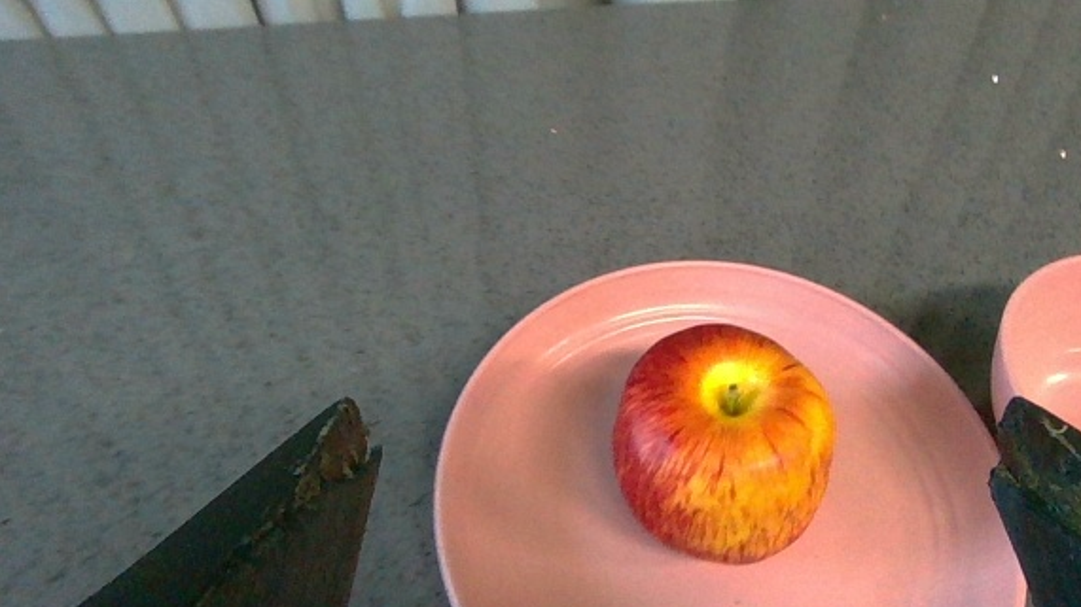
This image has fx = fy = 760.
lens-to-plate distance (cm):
25
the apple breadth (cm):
7
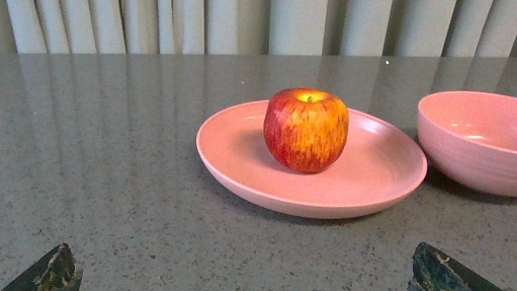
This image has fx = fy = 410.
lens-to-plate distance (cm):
36
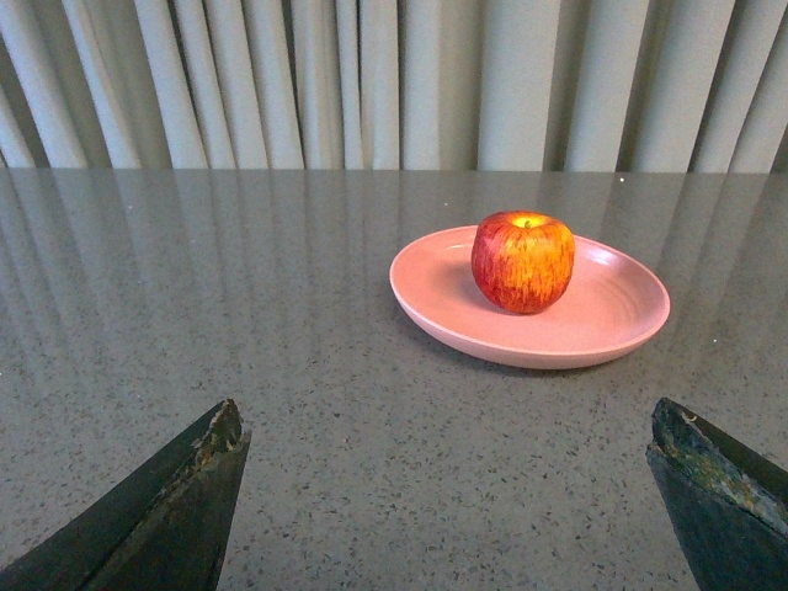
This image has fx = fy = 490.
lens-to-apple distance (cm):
32
